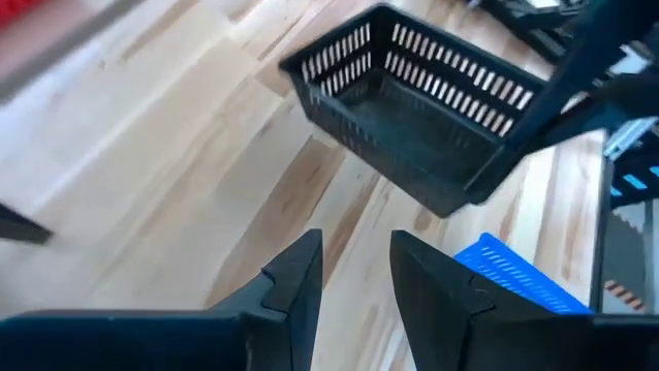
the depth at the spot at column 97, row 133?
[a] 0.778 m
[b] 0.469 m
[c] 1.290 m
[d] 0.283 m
d
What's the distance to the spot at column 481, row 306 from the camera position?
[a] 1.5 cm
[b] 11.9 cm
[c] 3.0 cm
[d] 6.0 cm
d
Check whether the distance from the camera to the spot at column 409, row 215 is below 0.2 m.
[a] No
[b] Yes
a
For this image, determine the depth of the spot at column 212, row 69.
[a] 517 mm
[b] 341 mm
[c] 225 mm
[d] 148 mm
b
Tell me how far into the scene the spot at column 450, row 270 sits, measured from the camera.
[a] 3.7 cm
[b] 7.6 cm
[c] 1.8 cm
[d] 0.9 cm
b
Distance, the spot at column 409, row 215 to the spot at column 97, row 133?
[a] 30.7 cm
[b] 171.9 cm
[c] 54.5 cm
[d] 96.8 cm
a
